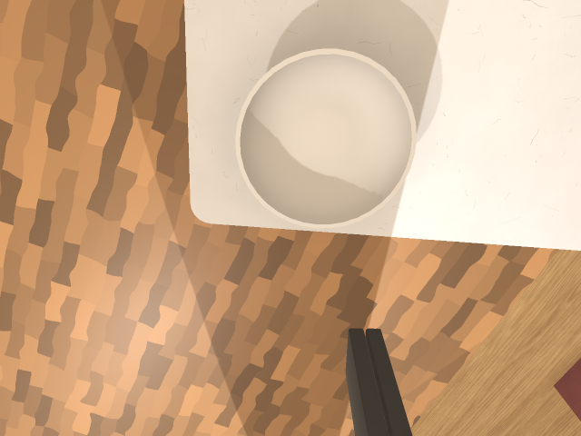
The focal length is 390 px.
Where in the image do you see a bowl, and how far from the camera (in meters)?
(326, 138), 0.276 meters

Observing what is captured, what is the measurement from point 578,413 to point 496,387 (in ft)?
0.840

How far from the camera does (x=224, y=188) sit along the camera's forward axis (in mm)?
297

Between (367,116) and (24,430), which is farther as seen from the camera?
(24,430)

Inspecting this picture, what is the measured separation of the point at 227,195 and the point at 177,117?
0.067 m

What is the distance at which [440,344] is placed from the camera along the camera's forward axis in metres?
0.356

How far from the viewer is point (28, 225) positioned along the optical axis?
1.021ft

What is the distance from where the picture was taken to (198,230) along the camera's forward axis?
12.26 inches

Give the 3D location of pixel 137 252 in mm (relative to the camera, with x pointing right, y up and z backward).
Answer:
(-126, -28, -320)

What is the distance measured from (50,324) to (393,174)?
1.067 feet

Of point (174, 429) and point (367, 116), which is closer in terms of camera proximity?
point (367, 116)

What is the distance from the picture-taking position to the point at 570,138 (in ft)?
0.915

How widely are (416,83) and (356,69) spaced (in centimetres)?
4.8

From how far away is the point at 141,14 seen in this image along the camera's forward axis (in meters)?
0.250

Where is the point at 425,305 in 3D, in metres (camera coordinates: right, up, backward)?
(0.118, -0.076, -0.339)

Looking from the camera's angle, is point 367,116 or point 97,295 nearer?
point 367,116

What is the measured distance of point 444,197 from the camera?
29.8cm

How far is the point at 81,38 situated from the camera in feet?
0.839
